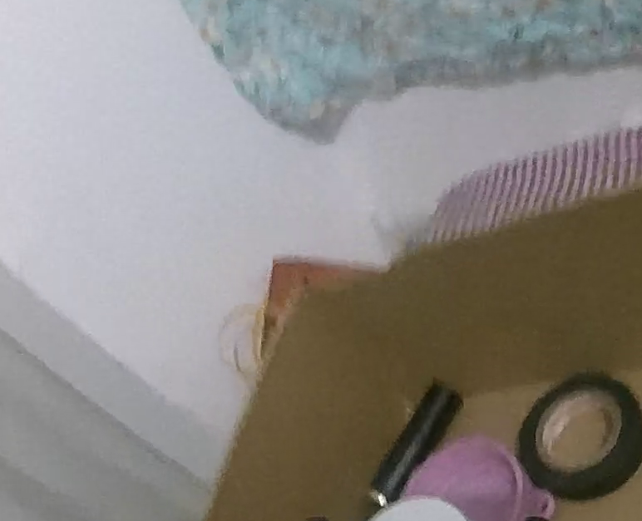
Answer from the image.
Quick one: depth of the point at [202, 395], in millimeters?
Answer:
Its depth is about 892 millimeters.
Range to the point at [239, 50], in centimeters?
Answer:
It's roughly 105.0 centimeters from the lens.
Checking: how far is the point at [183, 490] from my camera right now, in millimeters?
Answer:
Maybe 1198 millimeters.
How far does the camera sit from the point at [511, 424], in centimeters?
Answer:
About 31.3 centimeters from the camera.
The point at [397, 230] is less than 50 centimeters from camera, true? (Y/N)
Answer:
N.
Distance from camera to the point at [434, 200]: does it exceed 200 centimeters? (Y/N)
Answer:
N.
